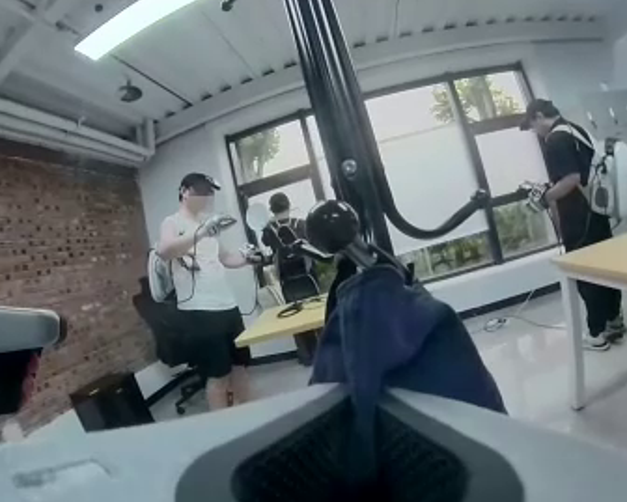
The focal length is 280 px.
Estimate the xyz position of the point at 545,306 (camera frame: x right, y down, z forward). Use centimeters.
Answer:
(204.0, 52.6, 197.1)

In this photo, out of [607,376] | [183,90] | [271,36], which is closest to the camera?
[607,376]

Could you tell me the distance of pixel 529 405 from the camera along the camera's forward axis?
1.07 m

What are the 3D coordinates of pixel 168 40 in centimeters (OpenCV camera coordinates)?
(-118.2, -160.2, 180.7)

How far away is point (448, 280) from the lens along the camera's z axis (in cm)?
262.4

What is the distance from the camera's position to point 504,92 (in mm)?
2436

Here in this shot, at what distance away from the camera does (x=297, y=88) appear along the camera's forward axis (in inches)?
105.23

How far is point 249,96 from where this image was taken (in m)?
2.69

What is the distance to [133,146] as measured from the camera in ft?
8.63

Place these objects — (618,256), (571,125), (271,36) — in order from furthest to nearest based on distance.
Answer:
(271,36) > (571,125) > (618,256)

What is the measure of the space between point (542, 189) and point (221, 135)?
306.1 cm

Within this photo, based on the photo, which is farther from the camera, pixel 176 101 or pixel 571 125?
pixel 176 101

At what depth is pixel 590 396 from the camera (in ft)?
2.90

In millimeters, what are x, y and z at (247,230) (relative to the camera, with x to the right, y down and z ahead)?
(-726, -221, 3086)

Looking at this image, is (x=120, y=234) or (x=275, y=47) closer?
(x=275, y=47)

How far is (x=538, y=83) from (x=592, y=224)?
7.090 feet

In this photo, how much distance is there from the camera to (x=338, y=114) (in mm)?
219

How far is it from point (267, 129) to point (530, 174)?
298.7cm

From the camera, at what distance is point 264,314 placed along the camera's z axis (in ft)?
5.80

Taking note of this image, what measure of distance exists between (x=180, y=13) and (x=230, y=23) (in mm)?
395

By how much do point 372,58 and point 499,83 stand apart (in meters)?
1.51

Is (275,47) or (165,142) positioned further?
(165,142)

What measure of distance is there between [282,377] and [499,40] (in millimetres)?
4063
